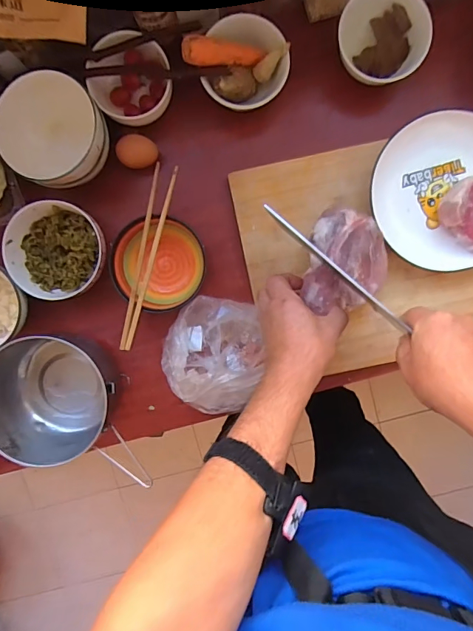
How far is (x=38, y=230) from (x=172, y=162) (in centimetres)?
20.6

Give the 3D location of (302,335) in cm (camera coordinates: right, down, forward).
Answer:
(6.8, 2.1, 42.5)

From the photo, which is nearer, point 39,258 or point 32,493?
point 39,258

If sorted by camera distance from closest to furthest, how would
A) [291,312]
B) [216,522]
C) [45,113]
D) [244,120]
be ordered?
[216,522] < [291,312] < [45,113] < [244,120]

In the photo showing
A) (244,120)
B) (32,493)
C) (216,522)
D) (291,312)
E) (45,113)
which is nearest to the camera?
(216,522)

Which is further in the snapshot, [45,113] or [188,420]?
[188,420]

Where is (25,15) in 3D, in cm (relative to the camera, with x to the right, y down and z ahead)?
(-21.2, -30.2, 41.4)

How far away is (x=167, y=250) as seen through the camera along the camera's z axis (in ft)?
1.91

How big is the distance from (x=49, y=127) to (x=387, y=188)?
443 mm

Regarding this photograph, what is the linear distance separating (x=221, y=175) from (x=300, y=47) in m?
0.20

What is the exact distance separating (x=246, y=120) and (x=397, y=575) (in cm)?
56.5

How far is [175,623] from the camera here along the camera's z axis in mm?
260

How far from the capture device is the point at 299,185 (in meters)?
0.57

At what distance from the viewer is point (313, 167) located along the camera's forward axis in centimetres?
56.5

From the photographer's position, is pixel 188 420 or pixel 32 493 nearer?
pixel 188 420

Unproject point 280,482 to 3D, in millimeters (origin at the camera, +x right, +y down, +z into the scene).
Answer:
(38, 143, 352)

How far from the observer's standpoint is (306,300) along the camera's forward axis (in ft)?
1.64

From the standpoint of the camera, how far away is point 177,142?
576 mm

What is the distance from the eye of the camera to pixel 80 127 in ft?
1.75

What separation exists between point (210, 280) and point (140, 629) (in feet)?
1.41

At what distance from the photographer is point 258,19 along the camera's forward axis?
0.50 meters

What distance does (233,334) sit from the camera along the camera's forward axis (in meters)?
0.56

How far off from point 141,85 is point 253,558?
1.867 feet
